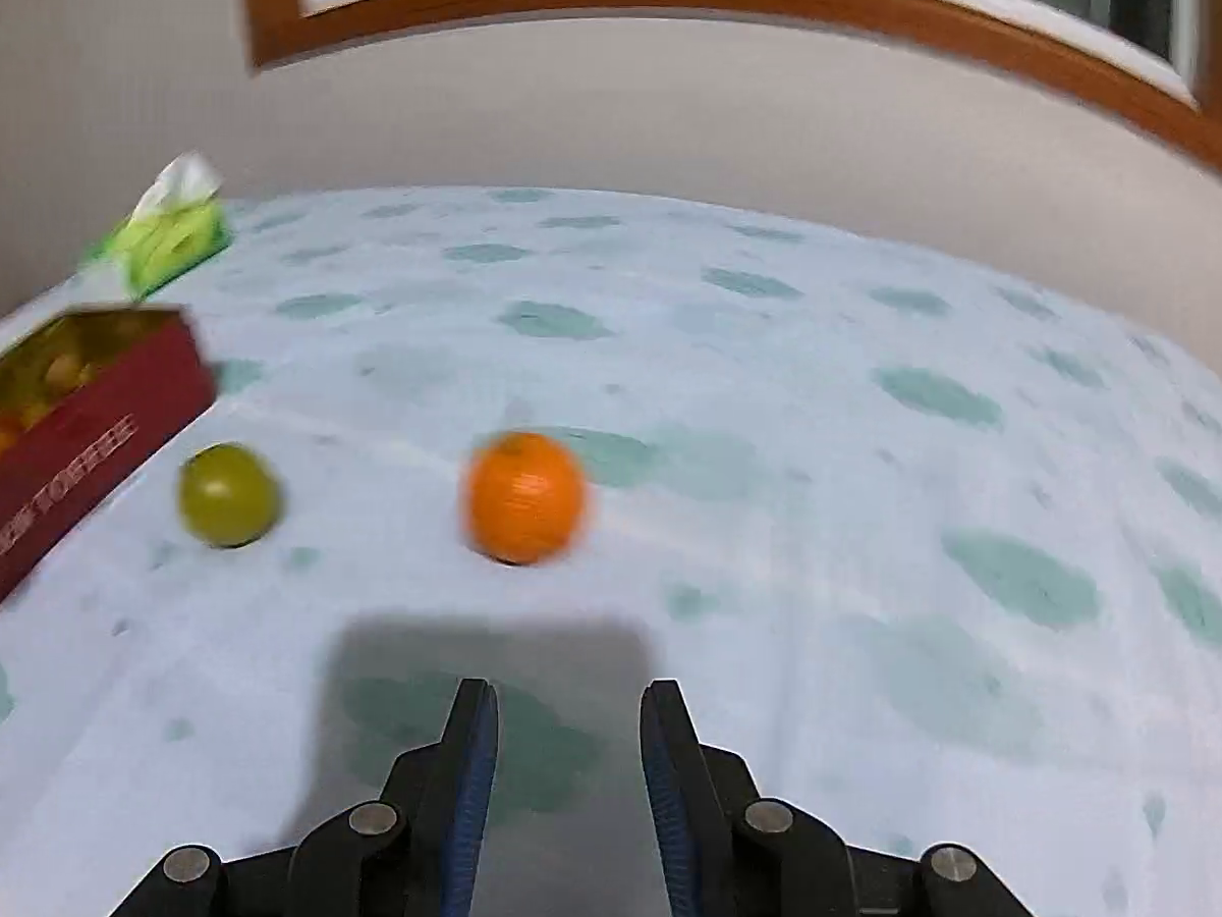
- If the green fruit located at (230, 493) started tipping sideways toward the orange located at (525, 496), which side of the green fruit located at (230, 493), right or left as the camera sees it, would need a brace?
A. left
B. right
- B
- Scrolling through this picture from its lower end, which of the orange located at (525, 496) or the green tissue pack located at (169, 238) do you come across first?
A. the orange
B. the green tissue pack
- A
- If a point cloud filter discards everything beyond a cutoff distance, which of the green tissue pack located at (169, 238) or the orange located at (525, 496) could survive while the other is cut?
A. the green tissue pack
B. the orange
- B
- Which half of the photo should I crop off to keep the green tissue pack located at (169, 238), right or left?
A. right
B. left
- A
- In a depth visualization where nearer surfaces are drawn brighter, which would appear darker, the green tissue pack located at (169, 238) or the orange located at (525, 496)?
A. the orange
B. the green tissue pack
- B
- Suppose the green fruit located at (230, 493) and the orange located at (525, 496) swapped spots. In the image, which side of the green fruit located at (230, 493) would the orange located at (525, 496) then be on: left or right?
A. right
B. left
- B
